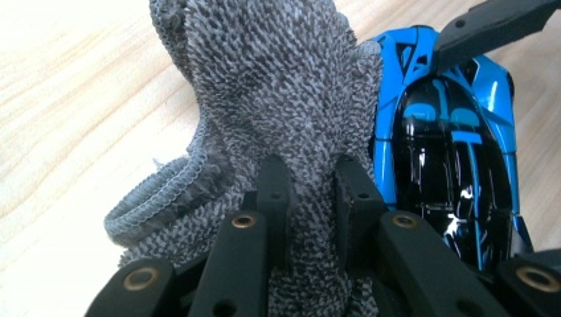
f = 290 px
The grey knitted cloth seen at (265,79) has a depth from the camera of 8.0 centimetres.
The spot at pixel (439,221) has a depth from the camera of 9.8 centimetres.
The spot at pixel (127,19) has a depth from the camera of 13.6 centimetres.
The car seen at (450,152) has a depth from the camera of 10.4 centimetres.
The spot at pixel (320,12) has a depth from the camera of 8.1 centimetres.
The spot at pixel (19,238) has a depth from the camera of 10.9 centimetres.
